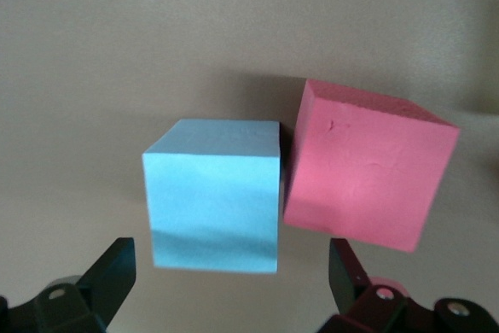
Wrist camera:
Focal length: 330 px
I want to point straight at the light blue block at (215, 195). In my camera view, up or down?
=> Up.
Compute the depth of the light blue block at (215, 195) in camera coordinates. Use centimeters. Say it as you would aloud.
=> Fifteen centimetres.
